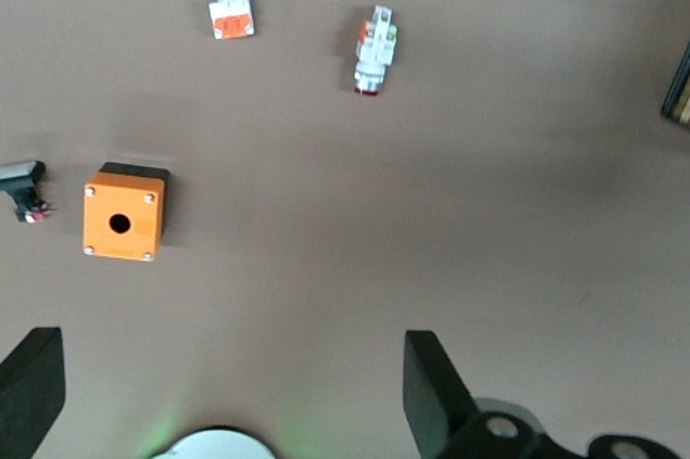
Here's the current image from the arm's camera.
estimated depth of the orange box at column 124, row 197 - 56.0 cm
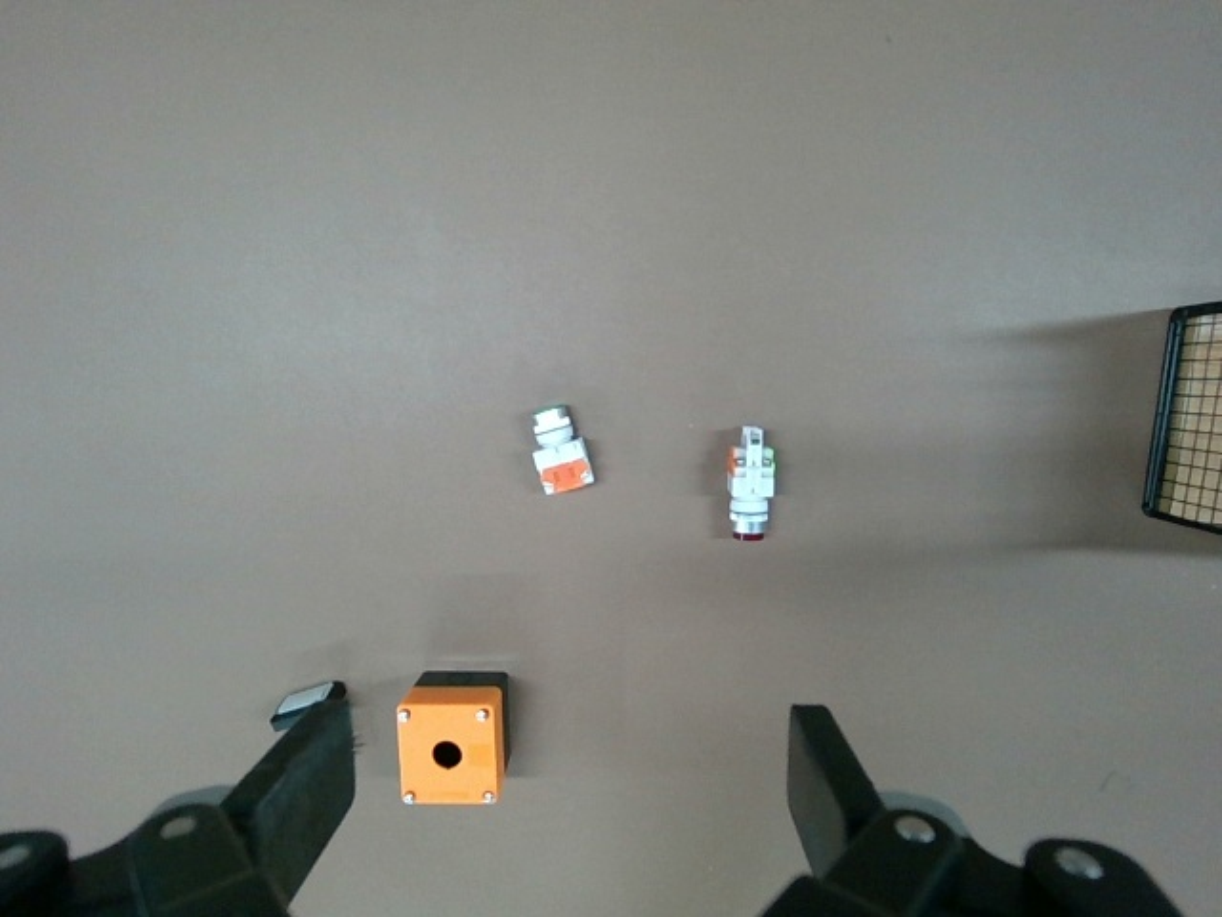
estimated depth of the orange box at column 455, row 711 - 53.5 cm
